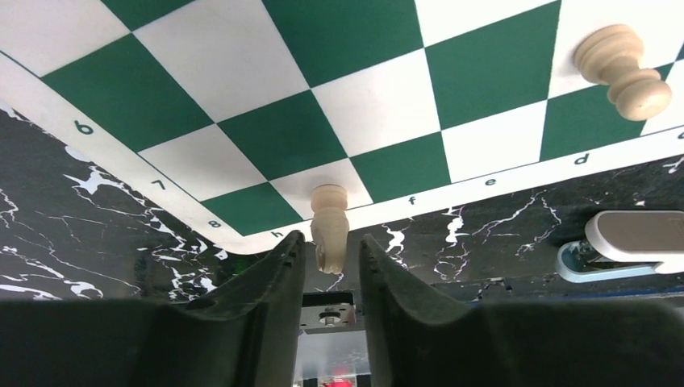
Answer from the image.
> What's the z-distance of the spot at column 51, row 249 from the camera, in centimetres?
19.7 centimetres
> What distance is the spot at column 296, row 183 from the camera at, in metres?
0.154 metres
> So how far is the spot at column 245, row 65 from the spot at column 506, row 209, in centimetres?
14.8 centimetres
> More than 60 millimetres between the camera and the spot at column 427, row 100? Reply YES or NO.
YES
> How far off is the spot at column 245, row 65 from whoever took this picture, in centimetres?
10.4 centimetres
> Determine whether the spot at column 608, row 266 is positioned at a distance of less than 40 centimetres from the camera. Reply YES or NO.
YES
